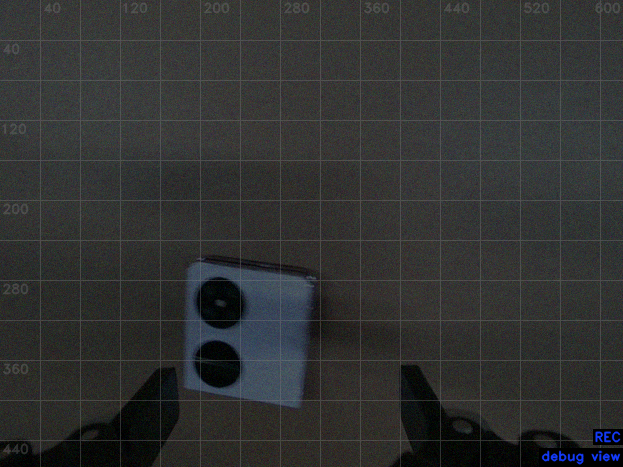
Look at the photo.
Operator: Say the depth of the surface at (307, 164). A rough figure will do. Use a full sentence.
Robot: In camera coordinates, the surface at (307, 164) has a depth of 213 mm.
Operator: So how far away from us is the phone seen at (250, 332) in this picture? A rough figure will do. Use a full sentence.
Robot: The phone seen at (250, 332) appears at a camera distance of 220 mm.
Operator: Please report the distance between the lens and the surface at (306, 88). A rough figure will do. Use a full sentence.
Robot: Relative to the camera, the surface at (306, 88) sits at a depth of 206 mm.
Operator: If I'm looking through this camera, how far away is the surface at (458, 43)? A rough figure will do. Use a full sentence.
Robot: The camera is separated from the surface at (458, 43) by 192 mm.
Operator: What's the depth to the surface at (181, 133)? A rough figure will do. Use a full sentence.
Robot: By my estimate, the surface at (181, 133) is 220 mm from the camera.
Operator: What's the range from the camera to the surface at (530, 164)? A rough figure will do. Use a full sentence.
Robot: The surface at (530, 164) lies at roughly 197 mm from the camera.
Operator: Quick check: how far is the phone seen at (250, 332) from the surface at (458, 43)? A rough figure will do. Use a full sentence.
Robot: Taking depth into account, the phone seen at (250, 332) and the surface at (458, 43) are 193 mm apart.
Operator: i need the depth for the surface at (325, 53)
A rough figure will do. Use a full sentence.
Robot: By my estimate, the surface at (325, 53) is 201 mm from the camera.
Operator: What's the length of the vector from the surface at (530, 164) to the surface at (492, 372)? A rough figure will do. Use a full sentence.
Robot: The segment joining the surface at (530, 164) and the surface at (492, 372) has a length of 120 mm.
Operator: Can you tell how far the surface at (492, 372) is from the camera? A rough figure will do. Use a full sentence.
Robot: The estimated depth of the surface at (492, 372) from the camera is 220 mm.
